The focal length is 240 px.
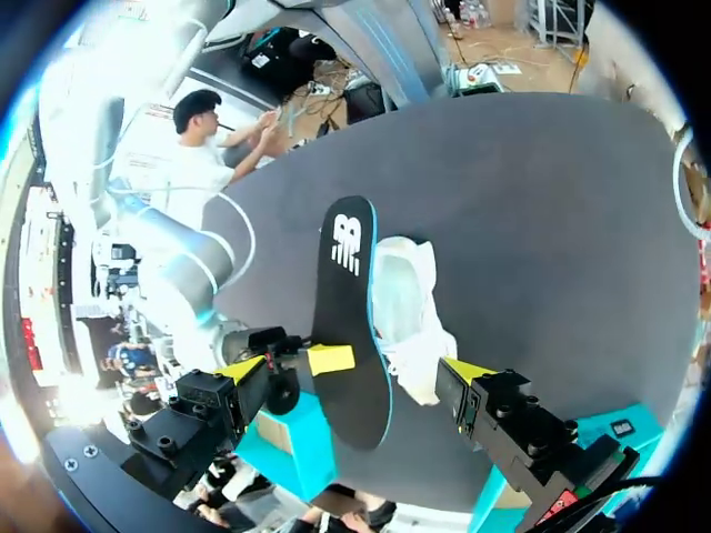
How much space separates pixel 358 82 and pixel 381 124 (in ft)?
2.676

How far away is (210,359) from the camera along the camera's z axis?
0.269 meters

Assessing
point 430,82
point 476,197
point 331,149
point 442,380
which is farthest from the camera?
point 430,82

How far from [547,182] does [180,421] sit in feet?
1.605

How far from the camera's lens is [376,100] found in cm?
89.9

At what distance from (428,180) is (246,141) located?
1246mm

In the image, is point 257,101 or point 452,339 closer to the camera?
point 452,339

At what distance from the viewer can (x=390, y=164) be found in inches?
16.85

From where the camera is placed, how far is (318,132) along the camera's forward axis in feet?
4.741

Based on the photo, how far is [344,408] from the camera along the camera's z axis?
0.699 feet

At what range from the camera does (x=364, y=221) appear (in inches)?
8.30

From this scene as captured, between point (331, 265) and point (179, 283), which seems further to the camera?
point (179, 283)

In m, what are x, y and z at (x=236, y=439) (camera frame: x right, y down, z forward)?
(-0.046, 0.066, 0.066)

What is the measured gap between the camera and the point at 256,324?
641 millimetres

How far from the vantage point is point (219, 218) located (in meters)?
0.768

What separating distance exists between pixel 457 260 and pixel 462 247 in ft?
0.080

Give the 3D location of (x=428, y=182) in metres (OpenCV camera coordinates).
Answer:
(0.135, -0.161, 0.391)

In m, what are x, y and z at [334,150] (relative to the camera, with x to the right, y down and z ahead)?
(-0.044, -0.282, 0.495)

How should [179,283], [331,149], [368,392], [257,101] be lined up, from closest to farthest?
[368,392] → [179,283] → [331,149] → [257,101]

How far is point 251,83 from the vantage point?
4.103 ft

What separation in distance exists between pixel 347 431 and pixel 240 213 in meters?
0.699

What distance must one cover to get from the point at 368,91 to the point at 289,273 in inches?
39.16

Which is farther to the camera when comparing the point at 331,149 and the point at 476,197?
the point at 331,149
